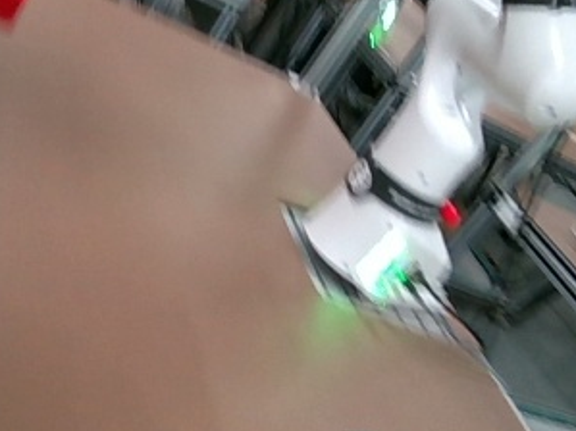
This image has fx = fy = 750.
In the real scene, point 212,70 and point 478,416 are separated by 32.1 inches, point to point.
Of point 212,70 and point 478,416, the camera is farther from point 212,70.
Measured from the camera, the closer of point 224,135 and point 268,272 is point 268,272.
